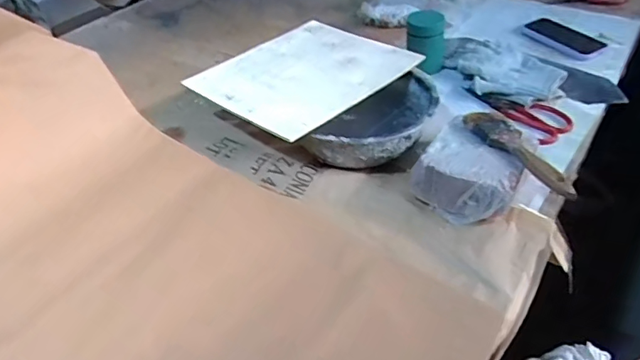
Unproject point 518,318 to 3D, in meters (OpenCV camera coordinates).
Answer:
(0.196, 0.137, 0.486)

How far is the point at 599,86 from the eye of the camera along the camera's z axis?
2.615 ft

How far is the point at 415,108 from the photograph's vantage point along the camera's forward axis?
70.5 centimetres

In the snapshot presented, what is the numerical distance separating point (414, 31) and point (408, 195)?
343 millimetres

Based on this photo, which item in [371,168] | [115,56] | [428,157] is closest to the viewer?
[428,157]

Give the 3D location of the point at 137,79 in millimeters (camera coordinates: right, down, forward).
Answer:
(-362, -199, 973)

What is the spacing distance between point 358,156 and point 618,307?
4.799 feet

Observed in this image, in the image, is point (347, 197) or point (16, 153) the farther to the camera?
point (347, 197)

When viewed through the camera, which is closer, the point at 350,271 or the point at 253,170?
the point at 350,271

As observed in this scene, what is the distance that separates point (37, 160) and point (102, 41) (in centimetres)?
67.9

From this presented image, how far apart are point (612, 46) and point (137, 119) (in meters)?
0.814

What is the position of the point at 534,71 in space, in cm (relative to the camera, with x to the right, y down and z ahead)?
(34.5, -17.4, 78.9)

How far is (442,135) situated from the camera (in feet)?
2.059

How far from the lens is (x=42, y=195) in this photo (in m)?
0.516

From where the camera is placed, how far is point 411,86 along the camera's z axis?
738 millimetres

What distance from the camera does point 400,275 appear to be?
50.3 centimetres

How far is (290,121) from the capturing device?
0.624 m

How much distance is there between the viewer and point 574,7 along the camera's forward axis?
0.991 meters

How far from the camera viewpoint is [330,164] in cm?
66.4

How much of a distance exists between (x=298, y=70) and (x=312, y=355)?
0.421m

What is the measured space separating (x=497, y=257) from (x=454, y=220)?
0.216ft

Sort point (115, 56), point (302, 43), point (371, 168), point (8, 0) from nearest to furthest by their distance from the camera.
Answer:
point (371, 168)
point (302, 43)
point (115, 56)
point (8, 0)

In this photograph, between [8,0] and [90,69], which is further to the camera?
[8,0]
